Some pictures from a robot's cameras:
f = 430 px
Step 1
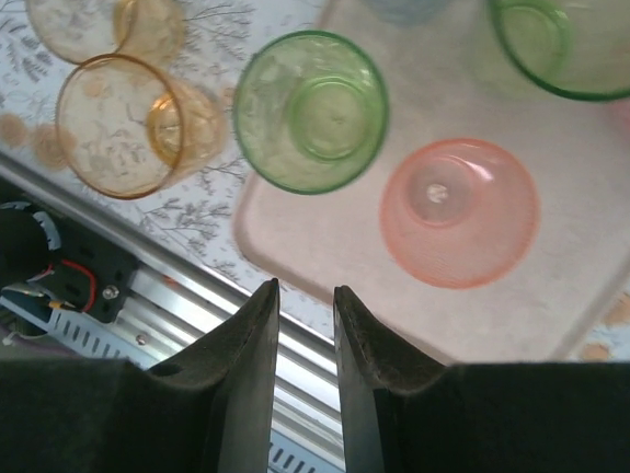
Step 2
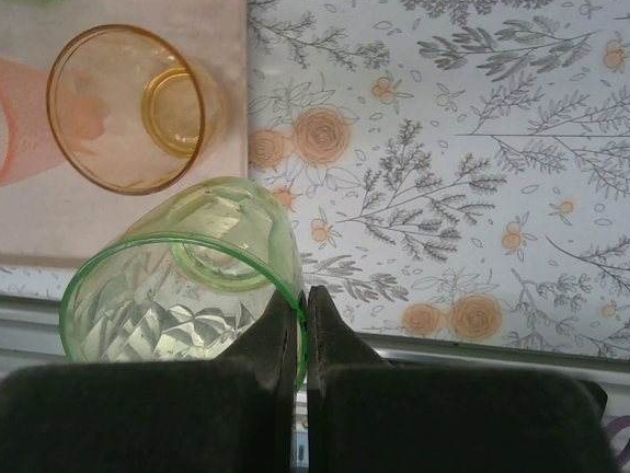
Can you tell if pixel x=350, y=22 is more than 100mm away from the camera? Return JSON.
{"value": true}
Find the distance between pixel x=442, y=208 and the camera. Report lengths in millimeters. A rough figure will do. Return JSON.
{"value_mm": 310}
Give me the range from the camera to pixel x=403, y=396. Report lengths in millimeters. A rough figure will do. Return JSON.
{"value_mm": 34}
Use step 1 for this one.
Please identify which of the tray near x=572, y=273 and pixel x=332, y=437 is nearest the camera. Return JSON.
{"value": "tray near x=572, y=273"}
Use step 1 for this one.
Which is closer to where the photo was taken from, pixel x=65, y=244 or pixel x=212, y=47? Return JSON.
{"value": "pixel x=212, y=47"}
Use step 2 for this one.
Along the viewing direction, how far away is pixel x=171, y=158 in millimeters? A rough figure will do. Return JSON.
{"value_mm": 312}
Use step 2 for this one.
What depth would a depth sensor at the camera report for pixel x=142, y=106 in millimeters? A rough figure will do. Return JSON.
{"value_mm": 297}
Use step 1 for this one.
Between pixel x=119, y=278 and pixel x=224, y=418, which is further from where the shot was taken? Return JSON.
{"value": "pixel x=119, y=278"}
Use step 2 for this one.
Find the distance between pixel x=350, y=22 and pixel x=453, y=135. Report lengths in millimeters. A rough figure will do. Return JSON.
{"value_mm": 102}
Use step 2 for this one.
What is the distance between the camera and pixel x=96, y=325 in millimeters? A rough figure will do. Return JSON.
{"value_mm": 140}
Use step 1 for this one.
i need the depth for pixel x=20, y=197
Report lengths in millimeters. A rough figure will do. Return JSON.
{"value_mm": 373}
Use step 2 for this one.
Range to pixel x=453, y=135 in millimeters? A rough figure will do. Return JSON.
{"value_mm": 295}
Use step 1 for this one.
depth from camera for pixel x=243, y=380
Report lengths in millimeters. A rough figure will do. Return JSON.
{"value_mm": 73}
